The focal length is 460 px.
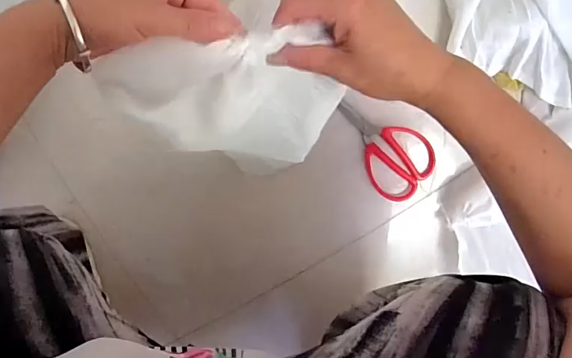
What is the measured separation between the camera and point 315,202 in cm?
64.4

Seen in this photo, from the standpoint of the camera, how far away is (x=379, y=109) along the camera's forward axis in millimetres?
622

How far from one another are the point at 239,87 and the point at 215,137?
0.154 feet

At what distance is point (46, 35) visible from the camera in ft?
0.817

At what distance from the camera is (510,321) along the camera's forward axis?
0.266 m

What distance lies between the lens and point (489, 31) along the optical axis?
0.574 metres

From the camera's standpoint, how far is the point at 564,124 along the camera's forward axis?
0.595 meters

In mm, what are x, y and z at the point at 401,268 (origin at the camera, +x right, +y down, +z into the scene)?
(176, 132, 667)

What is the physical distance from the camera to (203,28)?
279 mm

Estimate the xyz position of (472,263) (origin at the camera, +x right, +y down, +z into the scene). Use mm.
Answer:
(280, 122, 633)

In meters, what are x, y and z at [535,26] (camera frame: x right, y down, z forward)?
(0.365, -0.217, 0.563)

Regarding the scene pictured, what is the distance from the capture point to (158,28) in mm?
275

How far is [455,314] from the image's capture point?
11.70 inches
